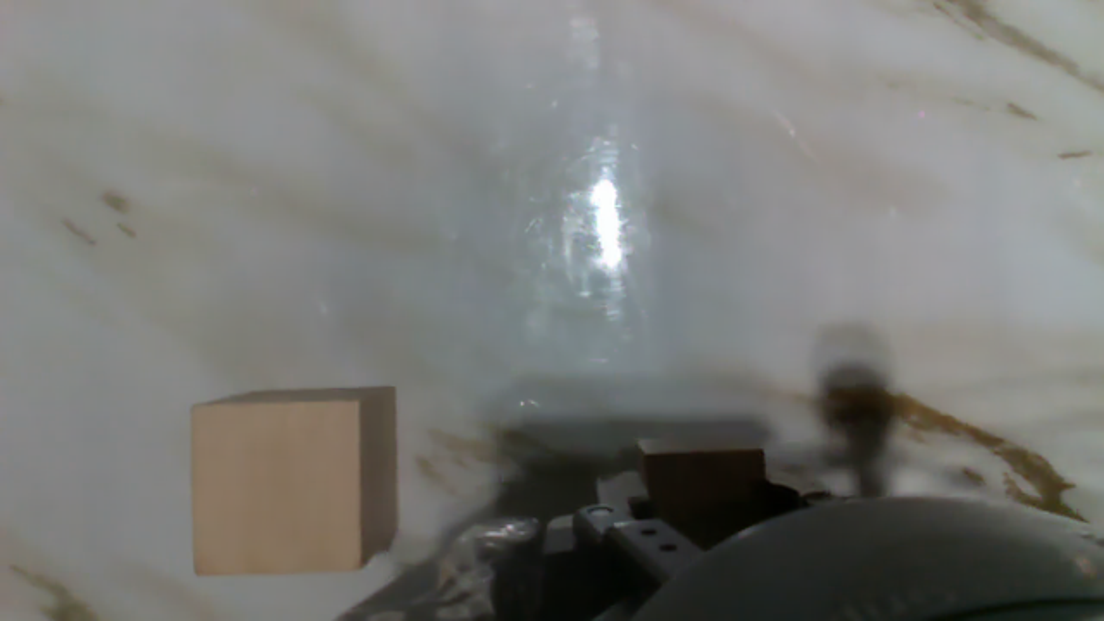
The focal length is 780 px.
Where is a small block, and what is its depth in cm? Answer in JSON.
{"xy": [294, 447], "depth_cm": 22.8}
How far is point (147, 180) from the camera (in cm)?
27.6
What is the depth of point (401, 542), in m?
0.275
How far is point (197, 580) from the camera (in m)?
0.274
